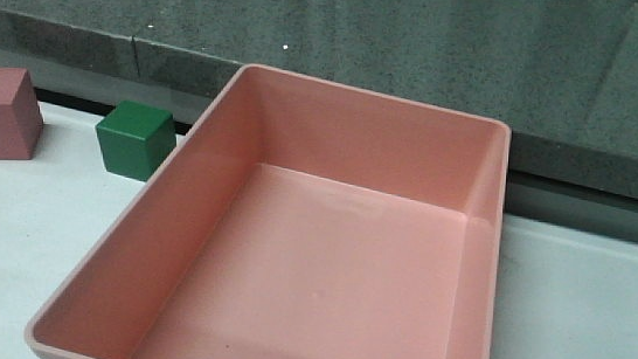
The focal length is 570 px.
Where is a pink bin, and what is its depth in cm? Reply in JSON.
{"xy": [310, 246], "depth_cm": 49.1}
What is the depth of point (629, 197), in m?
0.52
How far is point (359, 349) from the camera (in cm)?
42.4
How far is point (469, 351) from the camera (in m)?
0.36
